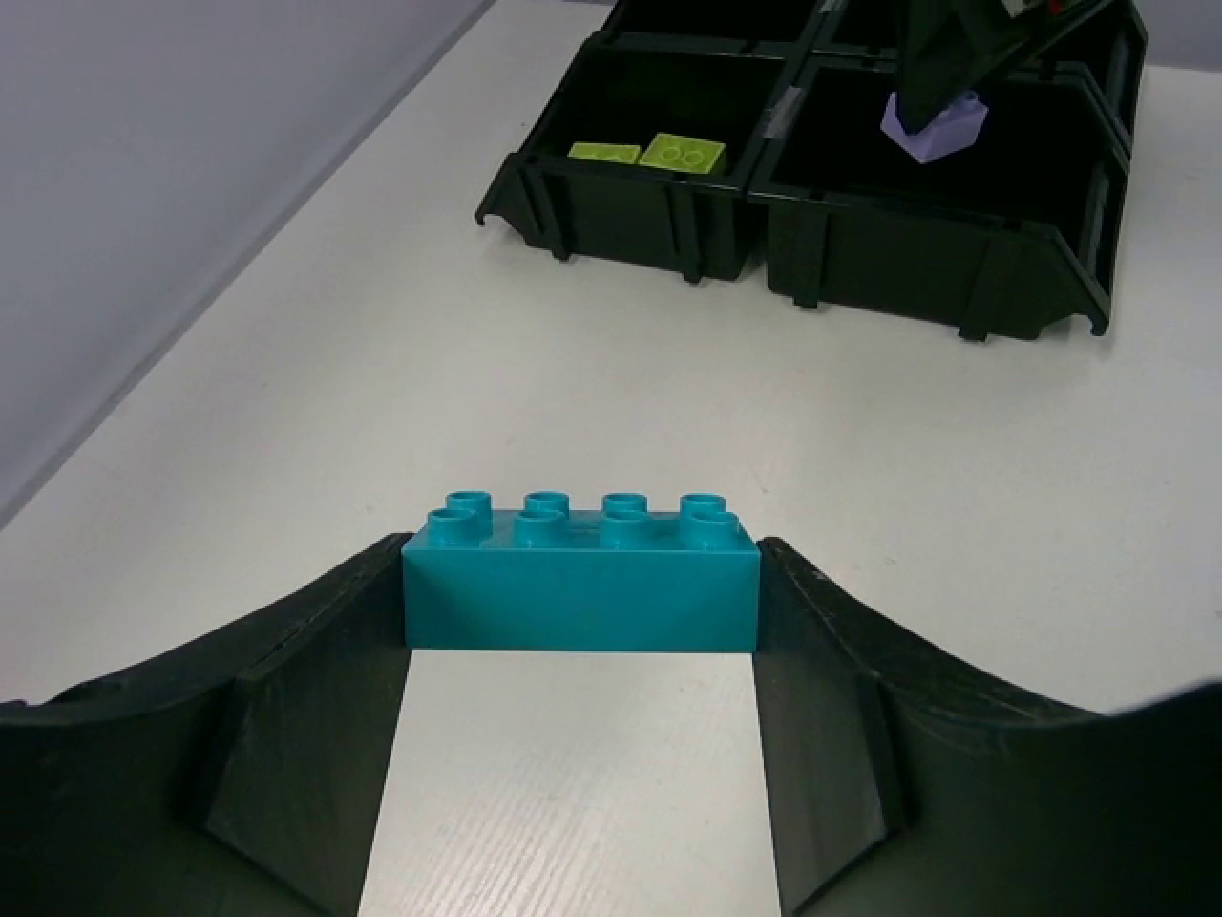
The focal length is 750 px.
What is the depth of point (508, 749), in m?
0.330
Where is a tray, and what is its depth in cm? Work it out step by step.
Position in the image: (881, 249)
Opposite edges: (753, 187), (1121, 213)
Span in pixels = sqrt((1121 - 753)^2 + (213 - 187)^2) = 369 px
Real span: about 19.6 cm
Distance = focal length * real span / span in pixels = 750 * 19.6 / 369 = 39.8 cm
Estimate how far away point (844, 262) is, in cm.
39.1
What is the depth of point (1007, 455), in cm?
36.0
